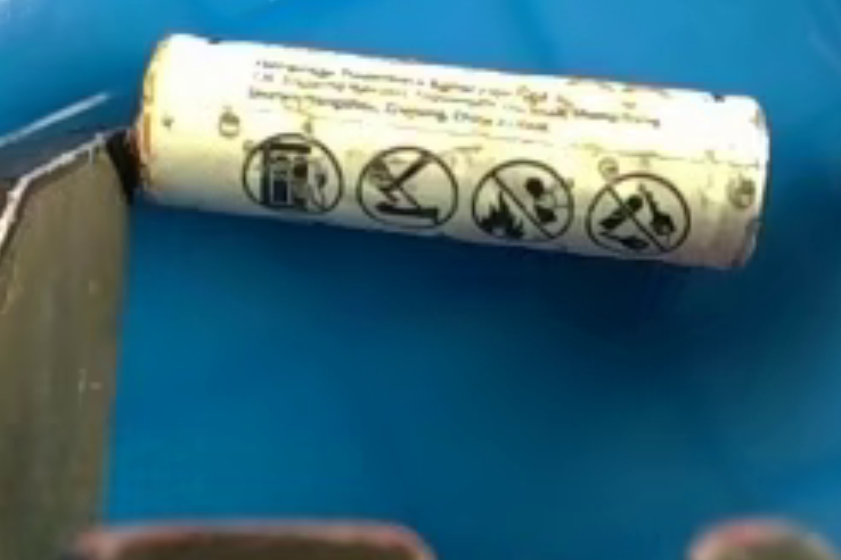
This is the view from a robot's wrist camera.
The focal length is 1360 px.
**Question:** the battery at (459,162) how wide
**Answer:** Approximately 1.2 cm.

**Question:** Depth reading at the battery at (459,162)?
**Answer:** Approximately 9.7 cm.

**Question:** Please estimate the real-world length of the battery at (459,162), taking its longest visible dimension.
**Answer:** Approximately 4.5 cm.

